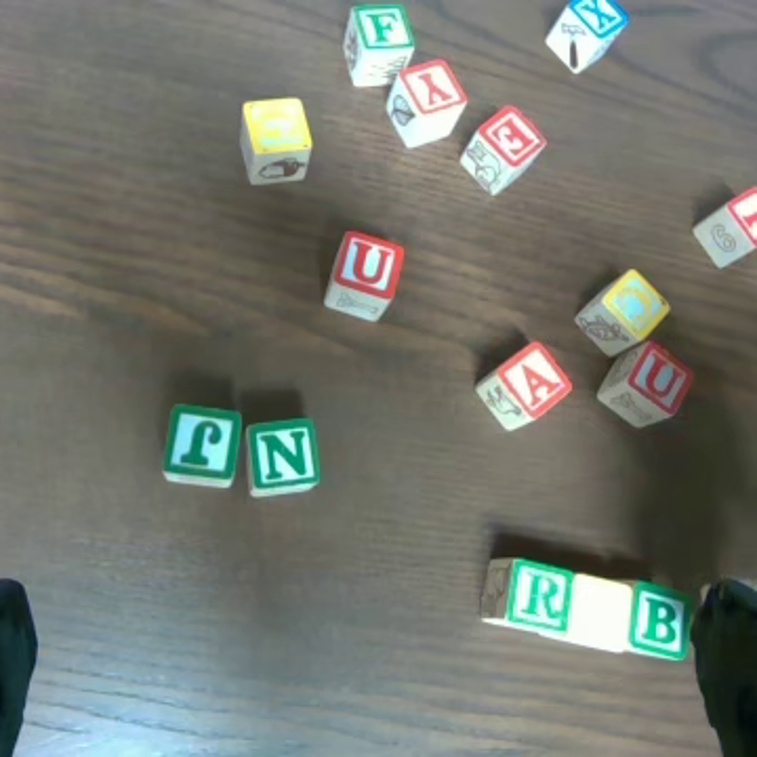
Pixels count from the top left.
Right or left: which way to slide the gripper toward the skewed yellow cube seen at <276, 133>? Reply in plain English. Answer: In the photo, the skewed yellow cube seen at <276, 133> is found to the left of the gripper.
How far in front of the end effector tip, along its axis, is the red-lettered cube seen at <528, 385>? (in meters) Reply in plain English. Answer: Moving straight along its axis, the tool tip reaches the level of the red-lettered cube seen at <528, 385> after 0.226 m.
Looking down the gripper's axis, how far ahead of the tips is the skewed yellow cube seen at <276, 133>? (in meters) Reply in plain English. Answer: The approach depth from the fingertips to the skewed yellow cube seen at <276, 133> is about 0.290 m.
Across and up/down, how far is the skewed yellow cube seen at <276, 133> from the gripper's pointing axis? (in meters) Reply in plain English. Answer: In the tool frame, pointing the fingers straight at the skewed yellow cube seen at <276, 133> calls for a shift of 0.041 m left and 0.032 m up.
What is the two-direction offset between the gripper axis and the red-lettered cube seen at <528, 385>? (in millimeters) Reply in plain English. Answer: The sideways and vertical offset from the gripper's axis to the red-lettered cube seen at <528, 385> is 83 mm right and 77 mm down.
